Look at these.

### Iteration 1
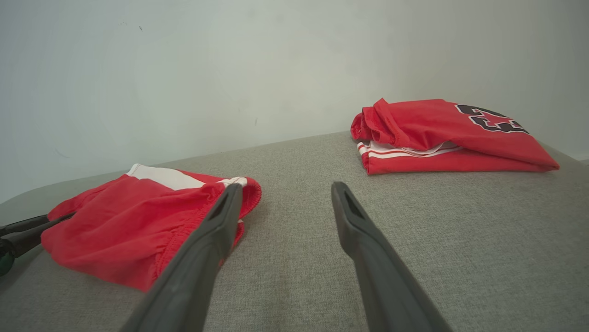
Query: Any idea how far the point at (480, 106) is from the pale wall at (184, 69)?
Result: The pale wall at (184, 69) lies at a distance from the point at (480, 106) of about 69.5 centimeters.
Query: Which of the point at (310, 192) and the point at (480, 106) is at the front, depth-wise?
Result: From the camera's viewpoint, the closer of the point at (310, 192) and the point at (480, 106) is the point at (310, 192).
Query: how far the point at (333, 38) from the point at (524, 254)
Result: The actual distance between the point at (333, 38) and the point at (524, 254) is close to 45.2 centimeters.

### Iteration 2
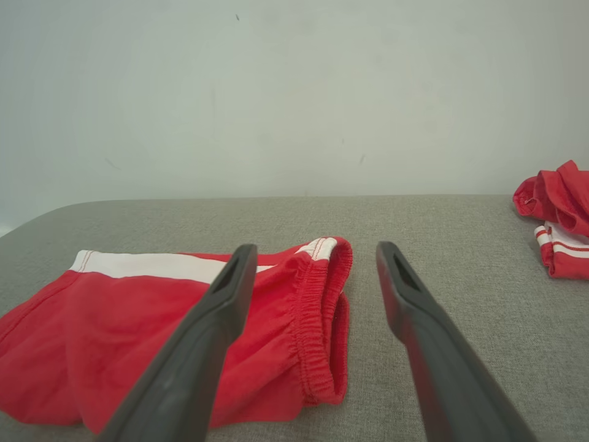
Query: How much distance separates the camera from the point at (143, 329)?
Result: From where the picture was taken, the point at (143, 329) is about 23.1 centimeters away.
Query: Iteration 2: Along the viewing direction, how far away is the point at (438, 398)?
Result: The range from the camera to the point at (438, 398) is 5.8 centimeters.

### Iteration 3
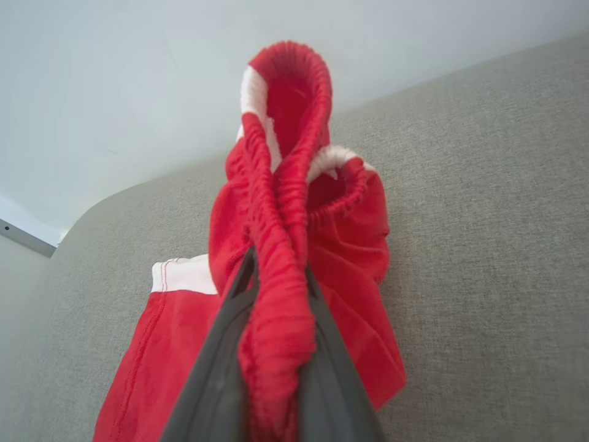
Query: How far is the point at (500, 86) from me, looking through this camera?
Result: The point at (500, 86) lies at roughly 21.5 centimeters from the camera.
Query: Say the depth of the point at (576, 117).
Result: From where the picture was taken, the point at (576, 117) is about 17.6 centimeters away.
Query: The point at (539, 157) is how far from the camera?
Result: From the viewpoint of this photo, the point at (539, 157) is 17.1 centimeters away.
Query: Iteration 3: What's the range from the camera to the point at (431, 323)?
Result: The camera sees the point at (431, 323) at a depth of 14.6 centimeters.
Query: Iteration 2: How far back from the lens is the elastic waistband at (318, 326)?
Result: Judging by eye, the elastic waistband at (318, 326) is 16.3 centimeters from the camera.

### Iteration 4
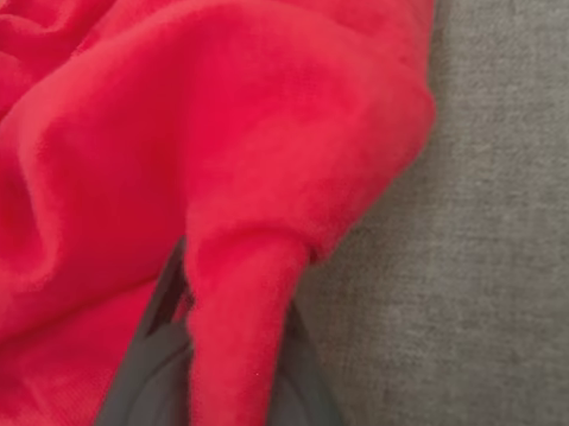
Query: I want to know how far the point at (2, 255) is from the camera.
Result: The point at (2, 255) lies at roughly 11.1 centimeters from the camera.
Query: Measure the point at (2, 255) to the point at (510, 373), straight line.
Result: Measured in 3D, the distance from the point at (2, 255) to the point at (510, 373) is 9.5 centimeters.
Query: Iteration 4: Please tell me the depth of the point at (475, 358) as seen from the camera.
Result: Relative to the camera, the point at (475, 358) sits at a depth of 10.3 centimeters.

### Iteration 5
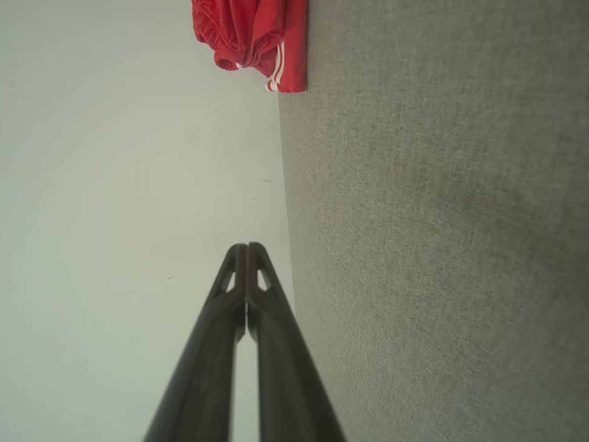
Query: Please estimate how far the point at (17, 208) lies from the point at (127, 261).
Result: distance from the point at (17, 208) to the point at (127, 261) is roughly 21.3 centimeters
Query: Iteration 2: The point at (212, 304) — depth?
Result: Seen from the camera, the point at (212, 304) lies at a depth of 8.1 centimeters.
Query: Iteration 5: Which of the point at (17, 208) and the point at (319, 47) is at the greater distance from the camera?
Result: As for the point at (17, 208) and the point at (319, 47), the farther away is the point at (17, 208).
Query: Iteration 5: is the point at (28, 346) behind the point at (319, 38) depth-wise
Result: yes
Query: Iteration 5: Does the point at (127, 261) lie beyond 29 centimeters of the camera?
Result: yes
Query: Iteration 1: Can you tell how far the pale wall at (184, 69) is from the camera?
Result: The pale wall at (184, 69) has a depth from the camera of 48.6 centimeters.
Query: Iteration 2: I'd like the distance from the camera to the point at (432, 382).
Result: Looking through the camera, the point at (432, 382) is about 6.1 centimeters away.
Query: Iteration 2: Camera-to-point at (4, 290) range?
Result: The distance between the lens and the point at (4, 290) is 32.6 centimeters.
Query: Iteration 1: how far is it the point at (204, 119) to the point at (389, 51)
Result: The vector from the point at (204, 119) to the point at (389, 51) has a length of 44.4 centimeters.
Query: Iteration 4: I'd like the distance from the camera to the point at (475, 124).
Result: In camera coordinates, the point at (475, 124) has a depth of 12.2 centimeters.
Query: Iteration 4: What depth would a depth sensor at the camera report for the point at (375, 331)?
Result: The point at (375, 331) lies at roughly 11.0 centimeters from the camera.
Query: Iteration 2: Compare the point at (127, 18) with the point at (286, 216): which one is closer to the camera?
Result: Comparing the point at (127, 18) and the point at (286, 216), the smaller distance from the camera belongs to the point at (286, 216).
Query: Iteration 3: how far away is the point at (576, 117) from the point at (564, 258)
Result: The estimated distance from the point at (576, 117) to the point at (564, 258) is 9.6 centimeters.
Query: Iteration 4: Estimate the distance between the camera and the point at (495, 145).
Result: The photo places the point at (495, 145) at a depth of 11.9 centimeters.
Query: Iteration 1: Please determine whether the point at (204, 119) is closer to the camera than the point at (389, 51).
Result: no
